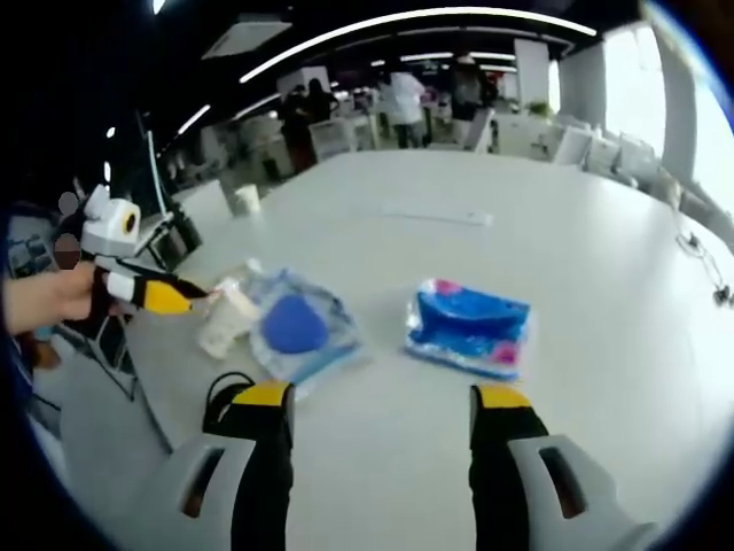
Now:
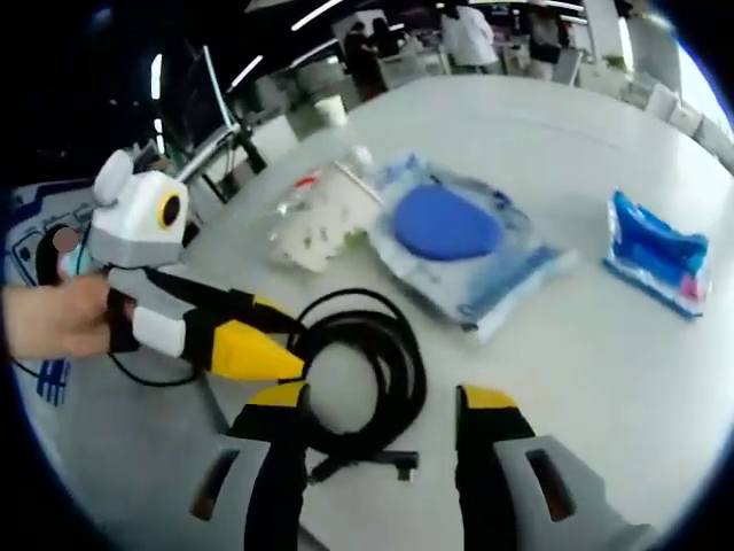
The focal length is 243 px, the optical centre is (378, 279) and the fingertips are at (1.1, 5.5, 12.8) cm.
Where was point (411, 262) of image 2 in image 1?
[269, 356]
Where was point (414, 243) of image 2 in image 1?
[273, 342]
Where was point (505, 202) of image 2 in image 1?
[338, 307]
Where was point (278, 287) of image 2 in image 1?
[200, 367]
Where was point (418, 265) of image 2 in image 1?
[272, 358]
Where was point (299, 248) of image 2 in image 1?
[210, 344]
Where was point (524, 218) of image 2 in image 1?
[345, 321]
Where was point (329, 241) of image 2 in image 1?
[227, 340]
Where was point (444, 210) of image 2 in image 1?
[295, 317]
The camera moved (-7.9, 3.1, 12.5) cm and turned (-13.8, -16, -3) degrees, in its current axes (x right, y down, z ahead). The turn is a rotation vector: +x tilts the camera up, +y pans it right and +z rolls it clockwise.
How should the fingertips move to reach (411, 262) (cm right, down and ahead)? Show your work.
Match in image 1: (269, 356)
Lens distortion: too large to triangulate
Estimated depth ≈ 18.4 cm
Right of the camera = (x - centre x) * depth / focal length = (411 - 378) * 18.4 / 243 = 2.5 cm
Down from the camera = (y - centre y) * depth / focal length = (262 - 279) * 18.4 / 243 = -1.3 cm
From the fingertips = (right, down, depth) - fingertips = (2.5, -1.3, 18.4) - (1.1, 5.5, 12.8) = (1.4, -6.8, 5.6) cm
Between the fingers? no
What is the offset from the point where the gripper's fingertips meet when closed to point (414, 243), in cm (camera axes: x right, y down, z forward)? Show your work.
Match in image 1: (273, 342)
Lens distortion: too large to triangulate
Estimated depth ≈ 19.0 cm
Right of the camera = (x - centre x) * depth / focal length = (414 - 378) * 19.0 / 243 = 2.8 cm
Down from the camera = (y - centre y) * depth / focal length = (243 - 279) * 19.0 / 243 = -2.8 cm
From the fingertips = (right, down, depth) - fingertips = (2.8, -2.8, 19.0) - (1.1, 5.5, 12.8) = (1.7, -8.3, 6.2) cm
Between the fingers? no
